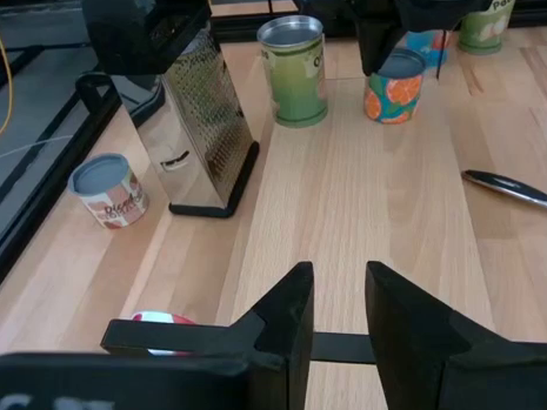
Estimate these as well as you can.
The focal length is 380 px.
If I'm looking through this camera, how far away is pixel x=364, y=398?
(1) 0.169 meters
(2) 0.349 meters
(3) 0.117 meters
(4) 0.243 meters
(4)

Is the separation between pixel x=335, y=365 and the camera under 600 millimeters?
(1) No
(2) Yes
(2)

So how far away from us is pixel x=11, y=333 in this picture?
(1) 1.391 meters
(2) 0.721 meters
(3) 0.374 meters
(3)

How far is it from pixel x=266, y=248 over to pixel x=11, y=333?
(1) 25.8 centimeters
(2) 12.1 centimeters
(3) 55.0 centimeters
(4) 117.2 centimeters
(1)

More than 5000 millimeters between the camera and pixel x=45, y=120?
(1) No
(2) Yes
(1)

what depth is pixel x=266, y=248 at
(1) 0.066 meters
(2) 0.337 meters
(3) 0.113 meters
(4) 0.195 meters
(2)

